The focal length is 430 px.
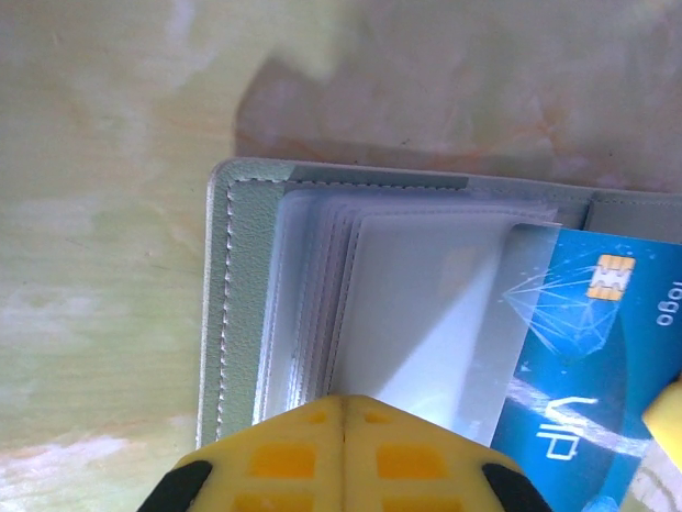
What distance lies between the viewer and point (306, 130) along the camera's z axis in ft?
0.268

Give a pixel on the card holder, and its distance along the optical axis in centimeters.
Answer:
[244, 290], 8.3 centimeters

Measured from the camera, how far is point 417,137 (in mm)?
93

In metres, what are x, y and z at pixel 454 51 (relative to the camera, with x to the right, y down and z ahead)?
(0.023, -0.042, 0.089)

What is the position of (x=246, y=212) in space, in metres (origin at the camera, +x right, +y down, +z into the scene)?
(-0.017, -0.008, 0.078)

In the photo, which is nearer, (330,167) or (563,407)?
(330,167)

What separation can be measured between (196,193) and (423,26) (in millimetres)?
54

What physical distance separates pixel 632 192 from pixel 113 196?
141mm

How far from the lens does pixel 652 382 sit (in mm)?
104

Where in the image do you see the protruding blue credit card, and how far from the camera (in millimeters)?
(587,356), 104 millimeters

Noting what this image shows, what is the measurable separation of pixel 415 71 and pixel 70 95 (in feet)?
0.202

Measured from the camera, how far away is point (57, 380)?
0.078 m

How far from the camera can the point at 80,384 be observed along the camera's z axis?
0.080 meters

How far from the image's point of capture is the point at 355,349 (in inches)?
3.45

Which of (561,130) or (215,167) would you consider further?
(561,130)

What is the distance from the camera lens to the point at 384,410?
0.082 meters

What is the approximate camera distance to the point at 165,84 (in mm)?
69

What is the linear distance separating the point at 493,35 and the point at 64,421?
11.7 cm

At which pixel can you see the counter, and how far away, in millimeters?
[98, 158], 68 millimeters

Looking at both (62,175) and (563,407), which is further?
(563,407)
